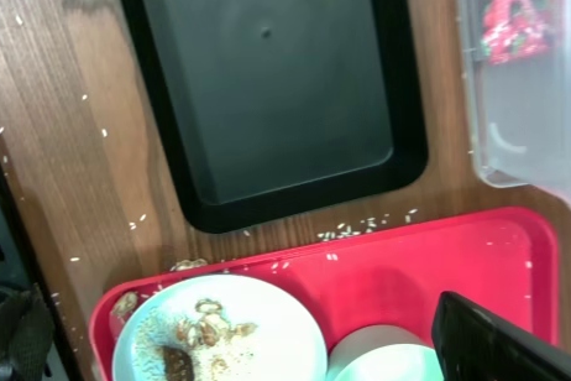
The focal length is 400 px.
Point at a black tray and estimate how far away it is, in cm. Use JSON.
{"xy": [266, 72], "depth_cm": 31.5}
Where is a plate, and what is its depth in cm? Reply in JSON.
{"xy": [216, 344], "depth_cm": 35.4}
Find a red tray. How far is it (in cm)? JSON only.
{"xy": [439, 256], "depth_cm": 35.8}
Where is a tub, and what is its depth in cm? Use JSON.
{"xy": [538, 134], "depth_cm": 27.0}
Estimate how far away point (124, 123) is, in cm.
31.9
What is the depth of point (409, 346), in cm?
33.3
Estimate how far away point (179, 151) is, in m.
0.325
